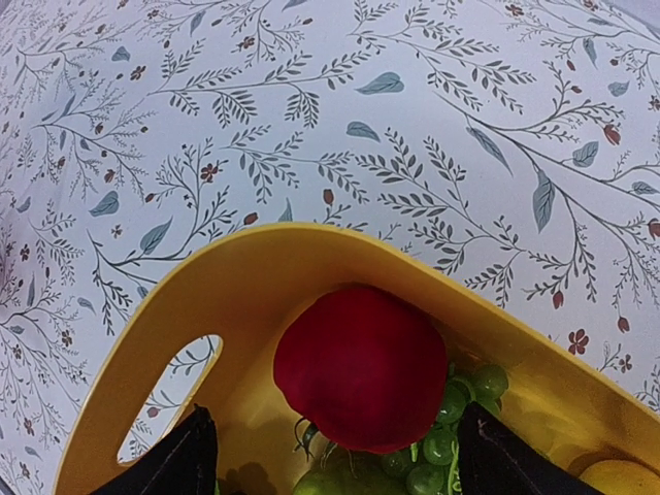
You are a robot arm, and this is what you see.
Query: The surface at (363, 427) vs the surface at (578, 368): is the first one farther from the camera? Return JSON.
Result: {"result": true}
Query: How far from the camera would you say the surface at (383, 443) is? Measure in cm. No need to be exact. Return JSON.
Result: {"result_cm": 12}
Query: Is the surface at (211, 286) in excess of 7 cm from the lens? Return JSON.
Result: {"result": true}
